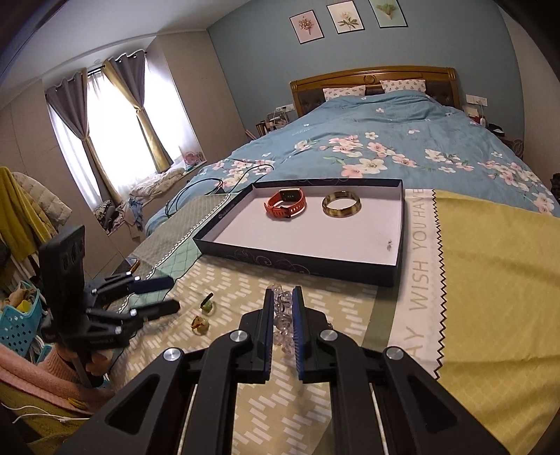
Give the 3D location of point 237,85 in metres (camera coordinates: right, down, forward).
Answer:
(-0.596, -2.144, 2.318)

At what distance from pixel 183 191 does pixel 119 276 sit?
2.950ft

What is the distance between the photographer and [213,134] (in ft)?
7.837

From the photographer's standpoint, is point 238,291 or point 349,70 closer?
point 238,291

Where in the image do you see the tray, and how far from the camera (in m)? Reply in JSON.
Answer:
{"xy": [315, 266], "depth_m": 0.228}

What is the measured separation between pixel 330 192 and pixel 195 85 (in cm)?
270.2

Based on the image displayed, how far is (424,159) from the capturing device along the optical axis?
589mm

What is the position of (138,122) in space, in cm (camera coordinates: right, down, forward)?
(-170.7, -143.6, 186.0)

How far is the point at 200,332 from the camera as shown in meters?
0.220

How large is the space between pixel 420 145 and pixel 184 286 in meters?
0.954

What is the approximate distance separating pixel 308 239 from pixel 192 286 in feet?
0.584

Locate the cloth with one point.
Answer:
(490,280)

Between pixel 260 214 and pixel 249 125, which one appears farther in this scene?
pixel 249 125

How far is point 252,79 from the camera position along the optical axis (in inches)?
85.58

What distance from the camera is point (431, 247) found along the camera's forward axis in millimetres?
212

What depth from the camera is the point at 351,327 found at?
178mm

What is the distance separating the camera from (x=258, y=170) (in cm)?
94.2

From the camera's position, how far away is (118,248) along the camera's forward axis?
1.650 m
